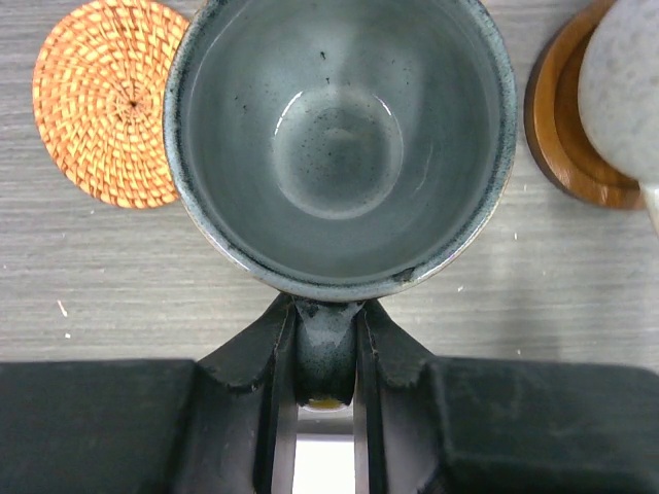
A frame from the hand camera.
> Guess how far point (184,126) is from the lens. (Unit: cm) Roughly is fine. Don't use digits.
Nine centimetres.
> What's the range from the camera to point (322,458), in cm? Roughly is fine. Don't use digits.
Twenty-five centimetres.
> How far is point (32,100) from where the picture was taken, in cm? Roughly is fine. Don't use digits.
Twenty-two centimetres.
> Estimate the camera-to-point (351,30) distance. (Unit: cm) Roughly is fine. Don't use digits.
Ten centimetres.
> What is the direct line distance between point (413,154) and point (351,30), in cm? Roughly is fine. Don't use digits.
Four centimetres.
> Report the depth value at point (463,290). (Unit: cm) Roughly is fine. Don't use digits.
Twenty-three centimetres.
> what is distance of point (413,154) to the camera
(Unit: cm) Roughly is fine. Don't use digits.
Eleven centimetres.
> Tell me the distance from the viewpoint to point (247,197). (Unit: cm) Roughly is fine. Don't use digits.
Eleven centimetres.
